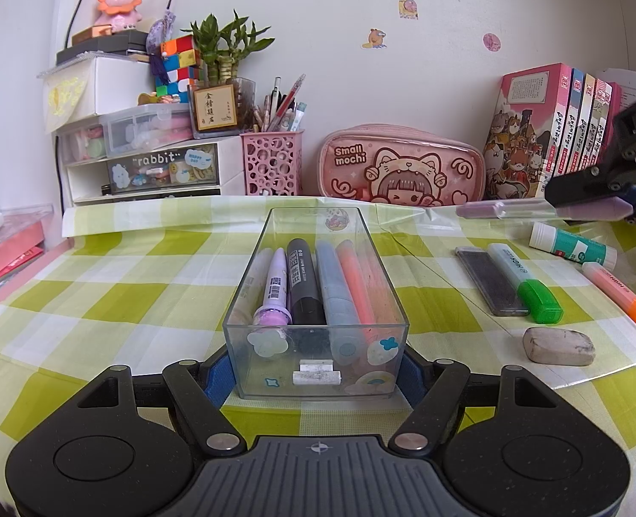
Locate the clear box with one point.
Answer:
(316, 323)

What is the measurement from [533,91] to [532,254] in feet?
0.70

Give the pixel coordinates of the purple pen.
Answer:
(542,209)

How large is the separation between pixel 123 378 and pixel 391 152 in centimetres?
36.0

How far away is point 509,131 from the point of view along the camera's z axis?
0.36 m

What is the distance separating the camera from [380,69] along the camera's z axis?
0.40 m

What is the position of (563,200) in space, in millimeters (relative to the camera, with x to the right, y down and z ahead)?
(127, -32, 128)

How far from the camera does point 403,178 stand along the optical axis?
37.7cm

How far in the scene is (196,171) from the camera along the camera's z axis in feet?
1.03

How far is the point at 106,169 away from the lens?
1.070ft

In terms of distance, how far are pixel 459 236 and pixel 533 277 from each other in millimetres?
119

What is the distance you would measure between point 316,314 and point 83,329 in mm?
164

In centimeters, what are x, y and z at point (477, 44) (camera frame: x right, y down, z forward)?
(24.4, -33.4, 36.3)

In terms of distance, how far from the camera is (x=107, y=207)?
289 mm

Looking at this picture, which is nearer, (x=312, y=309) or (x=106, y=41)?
(x=312, y=309)

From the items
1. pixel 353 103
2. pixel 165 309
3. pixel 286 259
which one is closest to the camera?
pixel 165 309

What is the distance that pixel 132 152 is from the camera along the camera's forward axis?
301mm

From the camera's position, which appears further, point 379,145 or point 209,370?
point 379,145

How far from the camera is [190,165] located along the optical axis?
312 mm
